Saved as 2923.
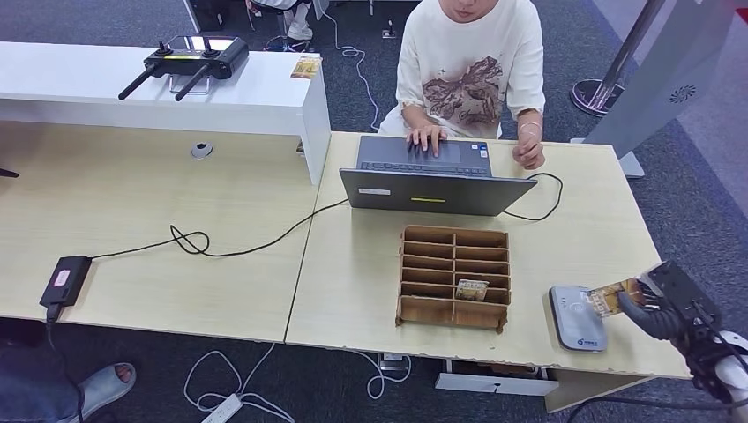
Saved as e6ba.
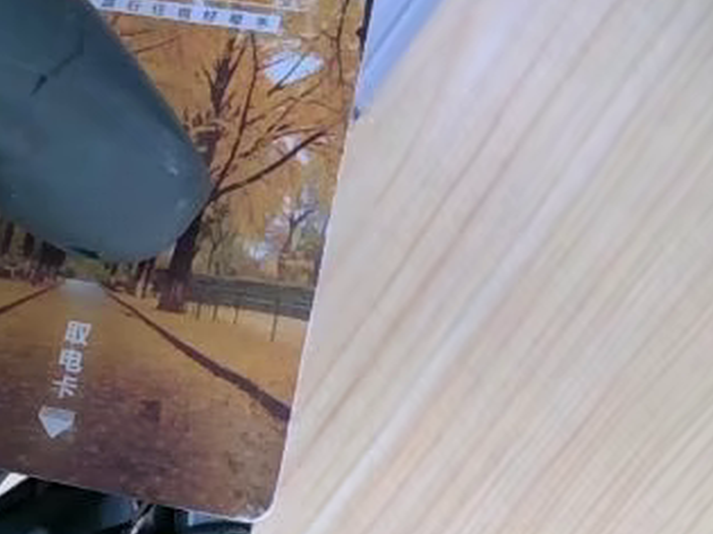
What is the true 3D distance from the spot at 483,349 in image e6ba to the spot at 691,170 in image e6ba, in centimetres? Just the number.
7.6

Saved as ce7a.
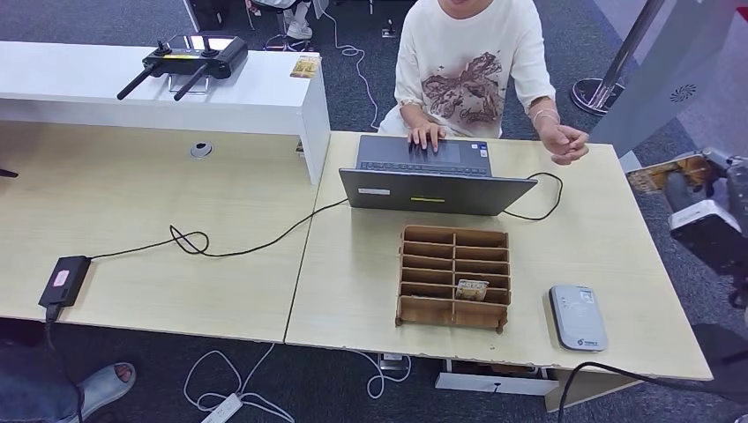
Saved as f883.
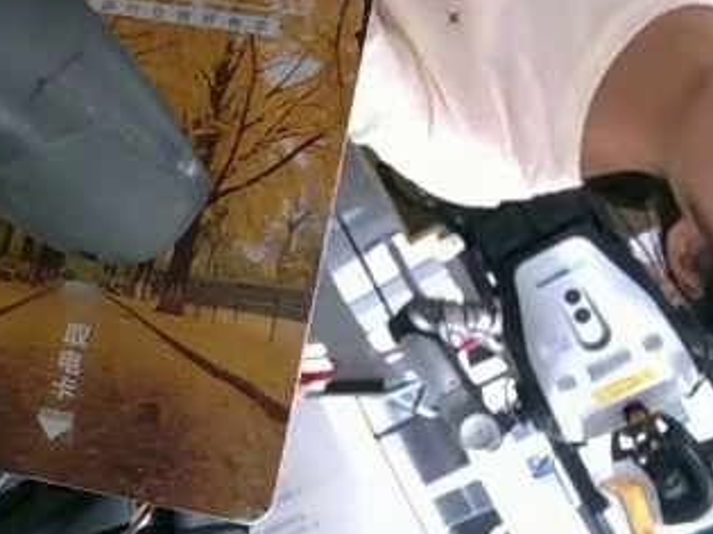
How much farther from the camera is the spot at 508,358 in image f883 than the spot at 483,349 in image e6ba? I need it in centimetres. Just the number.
188.0

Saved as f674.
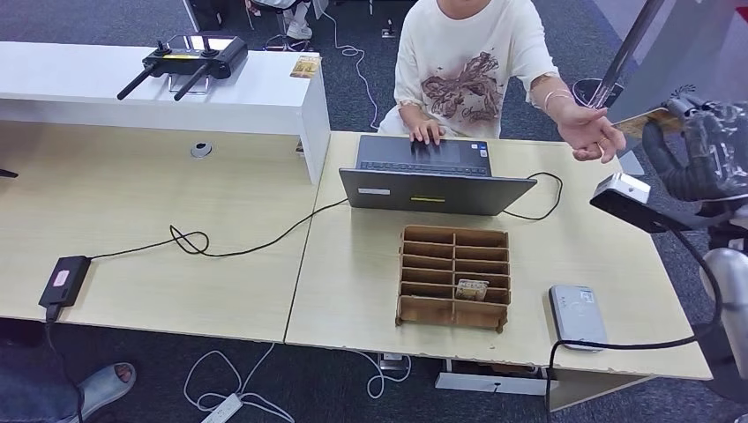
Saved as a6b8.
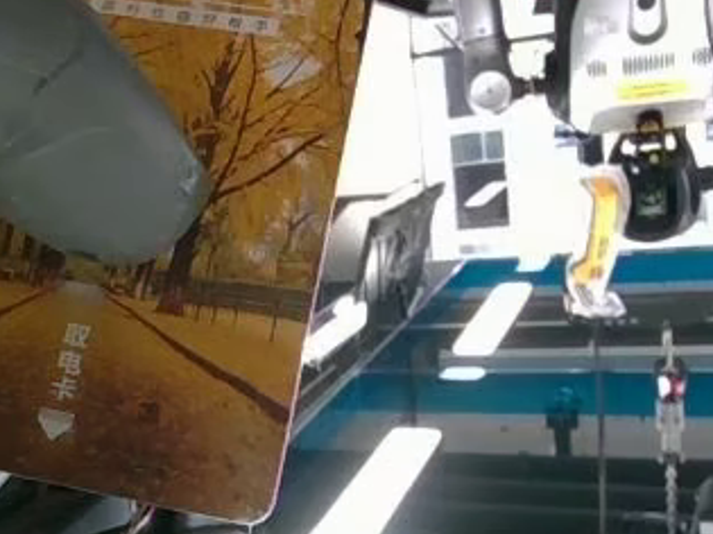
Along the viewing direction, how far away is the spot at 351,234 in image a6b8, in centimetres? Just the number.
570.2

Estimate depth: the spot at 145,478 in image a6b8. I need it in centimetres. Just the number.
12.2

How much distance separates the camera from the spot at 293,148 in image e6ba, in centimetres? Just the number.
13.4

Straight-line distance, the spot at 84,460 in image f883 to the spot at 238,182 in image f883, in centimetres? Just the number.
4.2

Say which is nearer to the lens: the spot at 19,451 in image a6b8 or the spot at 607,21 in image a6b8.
spot at 19,451 in image a6b8

